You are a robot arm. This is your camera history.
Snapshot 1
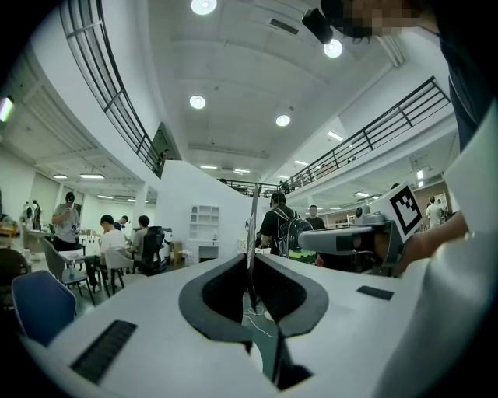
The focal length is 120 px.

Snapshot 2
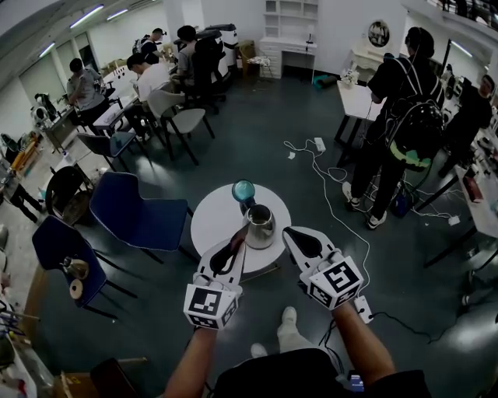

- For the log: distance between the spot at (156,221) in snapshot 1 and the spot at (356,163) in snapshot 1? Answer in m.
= 7.38
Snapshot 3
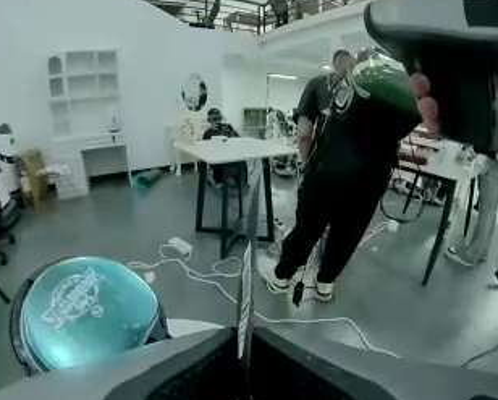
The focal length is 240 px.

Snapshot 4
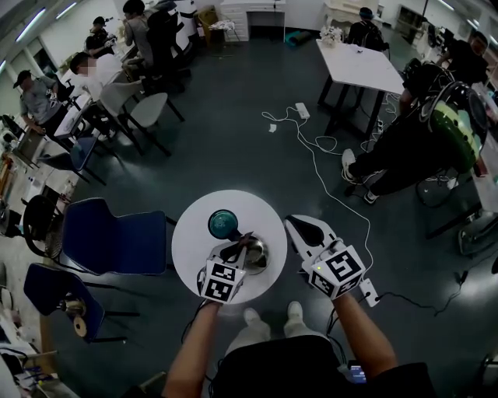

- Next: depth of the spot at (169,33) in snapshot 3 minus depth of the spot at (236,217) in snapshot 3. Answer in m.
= 1.05
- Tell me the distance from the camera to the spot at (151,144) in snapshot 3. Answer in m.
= 4.12
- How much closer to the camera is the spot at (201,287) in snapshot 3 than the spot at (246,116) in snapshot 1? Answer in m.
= 3.86
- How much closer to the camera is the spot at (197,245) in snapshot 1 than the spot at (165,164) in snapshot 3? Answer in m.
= 0.73
